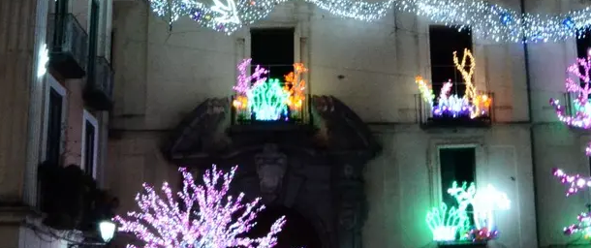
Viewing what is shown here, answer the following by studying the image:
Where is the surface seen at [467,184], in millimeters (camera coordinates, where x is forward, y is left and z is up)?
(21955, -3940, -1388)

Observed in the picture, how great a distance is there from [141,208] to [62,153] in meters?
3.73

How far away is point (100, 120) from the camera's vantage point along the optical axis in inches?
850

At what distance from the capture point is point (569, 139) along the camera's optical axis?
22.0m

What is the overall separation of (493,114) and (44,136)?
10316mm

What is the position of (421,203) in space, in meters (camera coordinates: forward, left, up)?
(21.77, -2.86, -1.80)

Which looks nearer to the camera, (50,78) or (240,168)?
(50,78)

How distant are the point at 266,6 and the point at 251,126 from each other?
120 inches

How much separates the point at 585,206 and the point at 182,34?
400 inches

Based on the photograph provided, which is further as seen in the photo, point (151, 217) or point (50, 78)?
point (151, 217)

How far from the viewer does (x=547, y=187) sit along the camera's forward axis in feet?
71.8

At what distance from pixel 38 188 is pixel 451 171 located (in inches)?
389

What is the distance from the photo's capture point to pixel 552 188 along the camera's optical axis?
21871 mm

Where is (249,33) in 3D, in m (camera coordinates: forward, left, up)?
(22.77, 1.07, 2.14)

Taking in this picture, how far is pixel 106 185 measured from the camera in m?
22.0

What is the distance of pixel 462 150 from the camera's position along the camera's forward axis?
22.3 m

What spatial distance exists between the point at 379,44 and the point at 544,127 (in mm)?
4317

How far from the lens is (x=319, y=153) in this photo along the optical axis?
850 inches

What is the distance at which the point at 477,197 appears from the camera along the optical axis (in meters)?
21.7

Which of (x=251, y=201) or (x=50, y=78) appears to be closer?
(x=50, y=78)

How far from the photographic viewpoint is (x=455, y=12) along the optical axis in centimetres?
2251
